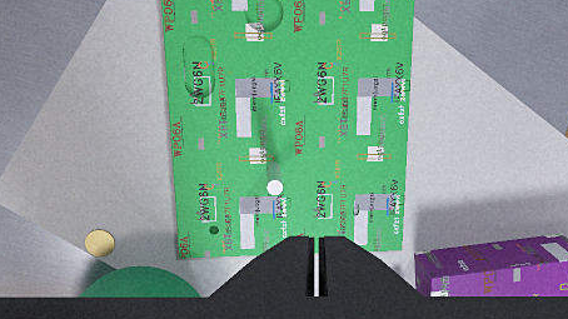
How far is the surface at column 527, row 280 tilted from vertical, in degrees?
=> 90
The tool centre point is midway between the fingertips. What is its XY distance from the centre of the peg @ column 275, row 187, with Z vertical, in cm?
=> 4
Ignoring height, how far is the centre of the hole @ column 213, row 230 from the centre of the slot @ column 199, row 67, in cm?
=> 11
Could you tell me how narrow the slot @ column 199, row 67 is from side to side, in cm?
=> 2
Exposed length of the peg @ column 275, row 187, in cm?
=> 5
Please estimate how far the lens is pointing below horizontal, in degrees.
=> 76
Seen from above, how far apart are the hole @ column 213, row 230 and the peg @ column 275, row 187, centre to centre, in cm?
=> 6
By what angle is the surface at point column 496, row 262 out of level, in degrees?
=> 89
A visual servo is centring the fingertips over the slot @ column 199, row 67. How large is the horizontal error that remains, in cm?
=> 6
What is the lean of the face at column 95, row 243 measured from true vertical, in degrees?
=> 90
